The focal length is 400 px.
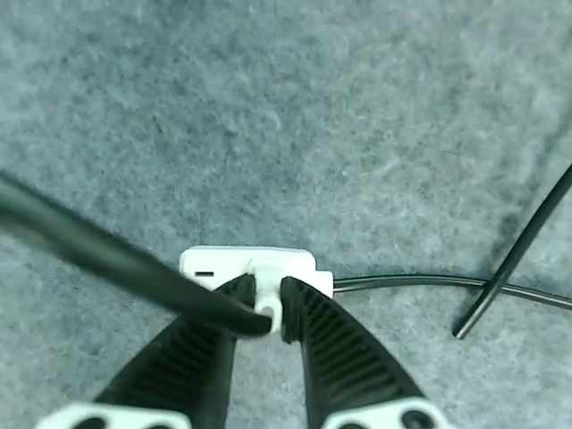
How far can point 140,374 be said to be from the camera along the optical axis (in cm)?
8.3

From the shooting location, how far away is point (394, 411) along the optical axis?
7.7 cm

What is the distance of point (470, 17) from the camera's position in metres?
0.14

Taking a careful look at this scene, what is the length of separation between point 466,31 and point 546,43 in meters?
0.03

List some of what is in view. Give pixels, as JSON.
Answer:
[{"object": "black cord", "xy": [99, 250]}, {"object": "white outlet socket", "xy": [223, 265]}, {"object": "white plug", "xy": [267, 309]}]

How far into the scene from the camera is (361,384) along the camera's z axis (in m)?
0.09

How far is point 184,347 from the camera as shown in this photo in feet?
0.30

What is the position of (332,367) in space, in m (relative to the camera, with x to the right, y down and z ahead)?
(0.008, 0.034, 0.091)

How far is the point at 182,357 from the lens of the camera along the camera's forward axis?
0.294ft

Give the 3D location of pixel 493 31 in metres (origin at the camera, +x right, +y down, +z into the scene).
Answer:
(0.072, -0.067, 0.147)

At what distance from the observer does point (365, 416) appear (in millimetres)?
77

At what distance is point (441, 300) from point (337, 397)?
3.95 inches

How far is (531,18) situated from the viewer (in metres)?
0.14
